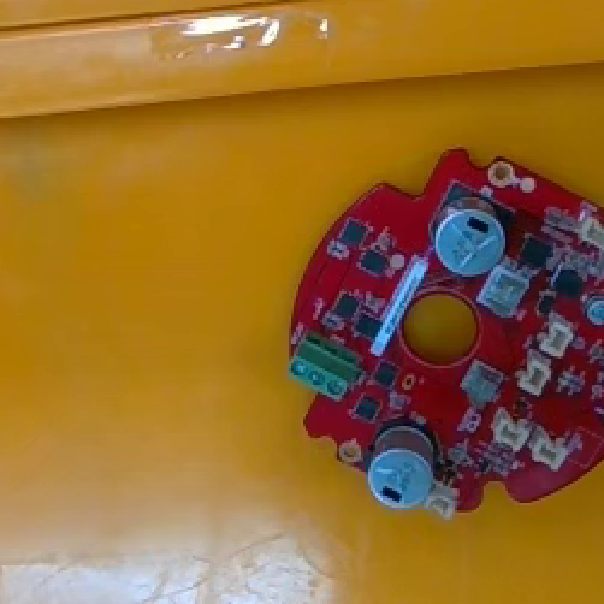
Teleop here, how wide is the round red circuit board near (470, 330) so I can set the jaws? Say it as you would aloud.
nine centimetres
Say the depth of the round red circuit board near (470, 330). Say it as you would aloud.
twenty-five centimetres
